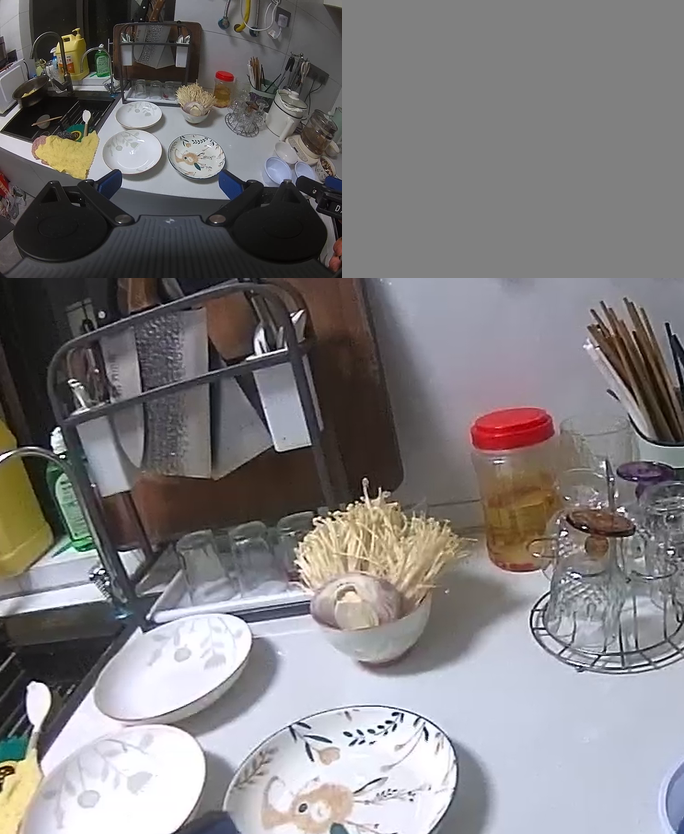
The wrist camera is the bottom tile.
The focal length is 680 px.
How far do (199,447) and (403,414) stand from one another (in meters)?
0.251

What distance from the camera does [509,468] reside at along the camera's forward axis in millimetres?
736

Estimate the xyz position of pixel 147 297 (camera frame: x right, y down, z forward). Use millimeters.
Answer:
(-211, -274, 664)

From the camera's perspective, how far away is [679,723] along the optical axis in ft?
1.602

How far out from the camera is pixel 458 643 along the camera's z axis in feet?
2.205

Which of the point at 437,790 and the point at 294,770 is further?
the point at 294,770

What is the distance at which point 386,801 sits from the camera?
49.1 centimetres

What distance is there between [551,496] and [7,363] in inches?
37.27

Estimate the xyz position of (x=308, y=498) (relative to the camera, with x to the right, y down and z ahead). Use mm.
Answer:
(-42, -70, 819)

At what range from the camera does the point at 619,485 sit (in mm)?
611

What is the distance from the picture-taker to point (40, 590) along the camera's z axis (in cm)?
112.5

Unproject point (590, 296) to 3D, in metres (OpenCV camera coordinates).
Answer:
(0.271, -0.307, 0.708)

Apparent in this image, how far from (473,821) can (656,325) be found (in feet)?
1.925

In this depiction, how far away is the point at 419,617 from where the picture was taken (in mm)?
626

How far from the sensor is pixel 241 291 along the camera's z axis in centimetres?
67.8

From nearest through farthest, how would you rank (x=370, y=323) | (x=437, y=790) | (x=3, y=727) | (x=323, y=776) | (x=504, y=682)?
(x=437, y=790)
(x=323, y=776)
(x=504, y=682)
(x=370, y=323)
(x=3, y=727)

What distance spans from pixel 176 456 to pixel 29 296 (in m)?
0.574

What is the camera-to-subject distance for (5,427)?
3.532ft

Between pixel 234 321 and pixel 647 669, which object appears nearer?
pixel 647 669

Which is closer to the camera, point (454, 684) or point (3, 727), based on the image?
point (454, 684)

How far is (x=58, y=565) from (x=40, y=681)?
209 millimetres

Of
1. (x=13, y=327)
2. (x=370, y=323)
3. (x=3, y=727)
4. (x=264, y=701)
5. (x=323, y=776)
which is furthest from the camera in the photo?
(x=13, y=327)

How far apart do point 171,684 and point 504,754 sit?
388mm
